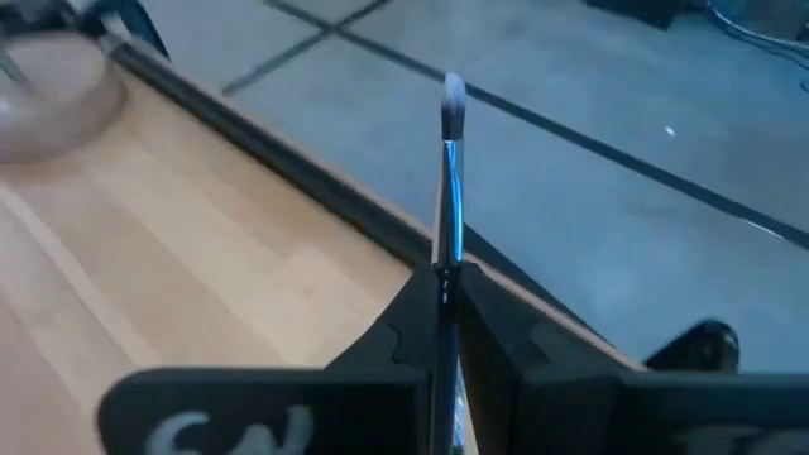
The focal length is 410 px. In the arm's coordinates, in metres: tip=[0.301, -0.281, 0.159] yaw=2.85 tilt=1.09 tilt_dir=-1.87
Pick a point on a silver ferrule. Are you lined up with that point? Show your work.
Silver ferrule: pixel (448, 229)
Spot straight below the gripper: (417, 450)
Offset right in the image: about 0.001 m
Offset up in the image: about 0.009 m
Image right, in the arm's axes = (cos(yaw), sin(yaw)) = (cos(2.85), sin(2.85)) = (-0.958, 0.287)
Image up, in the arm's axes = (-sin(yaw), cos(yaw)) = (-0.287, -0.958)
Move = offset right * image right + offset up * image up = 0.001 * (-0.958, 0.287) + 0.009 * (-0.287, -0.958) = (-0.004, -0.008) m
Goal = tip + move = (0.301, -0.281) + (-0.004, -0.008) = (0.297, -0.289) m
Length of the move = sqrt((-0.004)^2 + (-0.008)^2) = 0.009 m
Lined up (within 0.02 m)? 0.009 < 0.02, so yes
